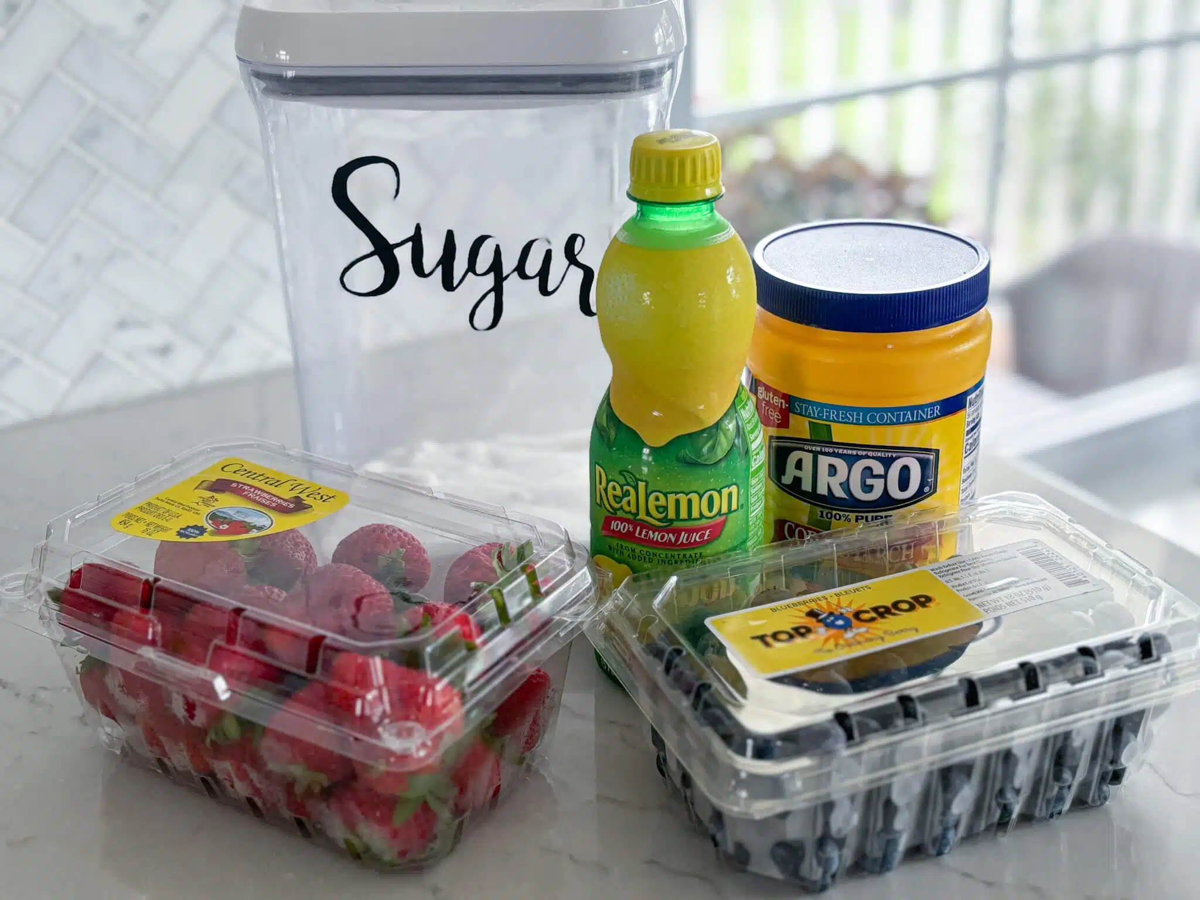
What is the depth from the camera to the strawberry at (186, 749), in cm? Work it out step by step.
Opposite edges: (173, 718), (197, 774)
Physical size across the view ≈ 3.2 cm
Size in the image = √((197 - 173)² + (774 - 718)²) = 61 px
Focal length ≈ 1250 px
Depth = focal length · physical size / size in the image = 1250 · 3.2 / 61 = 65.6 cm
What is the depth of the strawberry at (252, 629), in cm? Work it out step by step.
Opposite edges: (264, 584), (264, 650)
Physical size across the view ≈ 3.3 cm
Size in the image = 650 - 584 = 66 px
Depth = focal length · physical size / size in the image = 1250 · 3.3 / 66 = 62.5 cm
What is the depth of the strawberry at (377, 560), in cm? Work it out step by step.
Opposite edges: (341, 540), (426, 583)
Physical size across the view ≈ 5.2 cm
Size in the image = √((426 - 341)² + (583 - 540)²) = 95 px
Depth = focal length · physical size / size in the image = 1250 · 5.2 / 95 = 68.4 cm
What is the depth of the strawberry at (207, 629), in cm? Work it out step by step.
Opposite edges: (212, 604), (199, 665)
Physical size across the view ≈ 3.1 cm
Size in the image = √((212 - 199)² + (665 - 604)²) = 62 px
Depth = focal length · physical size / size in the image = 1250 · 3.1 / 62 = 62.5 cm
